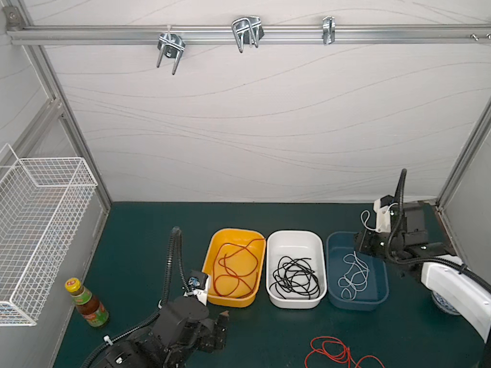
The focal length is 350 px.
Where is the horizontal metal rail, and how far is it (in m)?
(15, 34), 0.786 m
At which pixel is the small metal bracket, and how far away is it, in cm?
(329, 32), 80.1 cm
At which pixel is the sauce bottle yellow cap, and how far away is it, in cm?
(89, 306), 85.3 cm
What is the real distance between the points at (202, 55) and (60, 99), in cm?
40.4
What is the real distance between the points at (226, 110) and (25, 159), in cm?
50.3
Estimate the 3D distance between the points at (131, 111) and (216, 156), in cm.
27.5
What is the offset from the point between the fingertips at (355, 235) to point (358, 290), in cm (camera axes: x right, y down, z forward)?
3.5, 15.7, 9.0
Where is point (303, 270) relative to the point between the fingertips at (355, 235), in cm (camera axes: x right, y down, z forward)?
-11.6, 10.4, 14.2
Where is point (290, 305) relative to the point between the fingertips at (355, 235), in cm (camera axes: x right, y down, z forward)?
-16.3, 19.4, 6.5
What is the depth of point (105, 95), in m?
0.957
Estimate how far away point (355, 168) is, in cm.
114.4
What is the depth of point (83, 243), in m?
1.136
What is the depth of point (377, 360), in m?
0.882
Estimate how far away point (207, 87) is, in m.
0.929
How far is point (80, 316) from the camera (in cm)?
88.0
